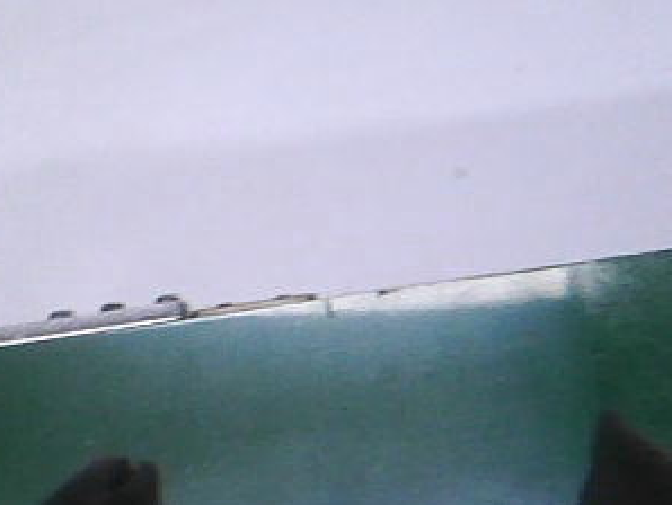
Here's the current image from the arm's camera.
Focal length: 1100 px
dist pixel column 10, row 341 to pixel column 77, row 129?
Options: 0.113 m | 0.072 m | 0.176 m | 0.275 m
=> 0.113 m
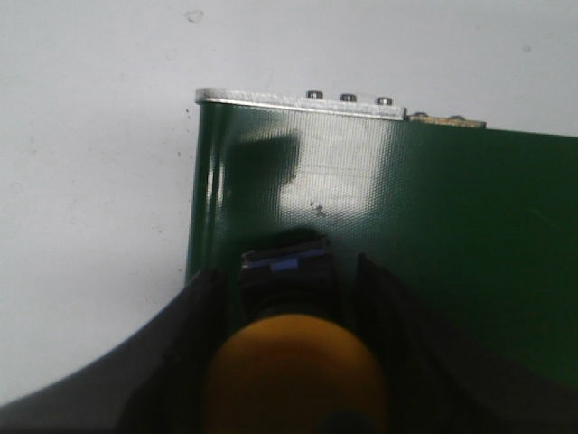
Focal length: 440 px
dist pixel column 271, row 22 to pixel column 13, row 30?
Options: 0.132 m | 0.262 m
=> 0.132 m
